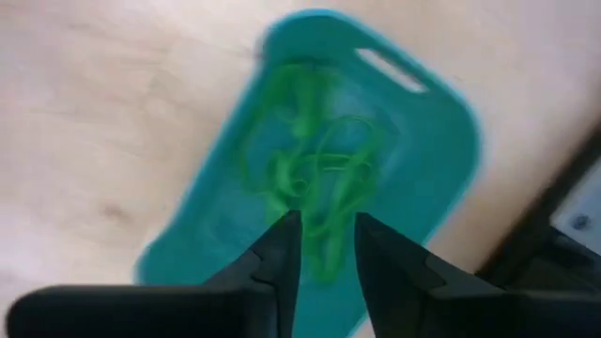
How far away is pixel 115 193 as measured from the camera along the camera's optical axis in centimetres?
18.8

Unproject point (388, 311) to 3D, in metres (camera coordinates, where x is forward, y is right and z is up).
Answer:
(0.076, 0.022, -0.035)

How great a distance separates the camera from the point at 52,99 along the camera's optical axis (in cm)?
17.4

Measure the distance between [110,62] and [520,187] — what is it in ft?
0.837

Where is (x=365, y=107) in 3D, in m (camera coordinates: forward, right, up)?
(0.172, 0.037, 0.036)

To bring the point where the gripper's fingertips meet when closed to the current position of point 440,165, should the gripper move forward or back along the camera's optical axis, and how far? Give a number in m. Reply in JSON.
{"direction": "forward", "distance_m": 0.033}

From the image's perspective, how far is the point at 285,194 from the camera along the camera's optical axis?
17.9cm

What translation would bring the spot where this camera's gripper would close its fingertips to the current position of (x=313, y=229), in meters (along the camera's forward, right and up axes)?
(0.070, -0.003, -0.016)

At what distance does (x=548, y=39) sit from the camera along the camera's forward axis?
6.62 inches

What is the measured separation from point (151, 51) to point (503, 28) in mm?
195

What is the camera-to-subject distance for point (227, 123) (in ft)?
0.582

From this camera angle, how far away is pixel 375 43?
11.5 cm

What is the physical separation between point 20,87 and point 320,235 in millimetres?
192

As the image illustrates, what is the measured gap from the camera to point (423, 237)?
5.26 inches

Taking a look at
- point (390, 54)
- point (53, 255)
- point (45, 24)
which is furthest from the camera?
point (53, 255)

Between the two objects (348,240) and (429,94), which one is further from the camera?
(348,240)

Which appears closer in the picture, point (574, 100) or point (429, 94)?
point (429, 94)

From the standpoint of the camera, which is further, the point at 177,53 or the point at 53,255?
the point at 53,255

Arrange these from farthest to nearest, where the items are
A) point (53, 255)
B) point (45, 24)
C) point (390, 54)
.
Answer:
point (53, 255)
point (45, 24)
point (390, 54)

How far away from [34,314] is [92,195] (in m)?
0.182

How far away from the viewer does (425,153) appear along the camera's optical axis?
0.155 metres

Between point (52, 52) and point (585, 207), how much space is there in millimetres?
308

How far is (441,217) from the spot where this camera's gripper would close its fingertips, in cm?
5.3

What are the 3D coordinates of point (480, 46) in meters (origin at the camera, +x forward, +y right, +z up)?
(0.169, 0.100, 0.070)

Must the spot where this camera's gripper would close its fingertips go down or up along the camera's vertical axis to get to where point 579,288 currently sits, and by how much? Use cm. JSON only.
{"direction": "down", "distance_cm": 3.6}

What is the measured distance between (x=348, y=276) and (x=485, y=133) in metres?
0.116

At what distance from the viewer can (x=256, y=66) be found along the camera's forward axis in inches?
6.71
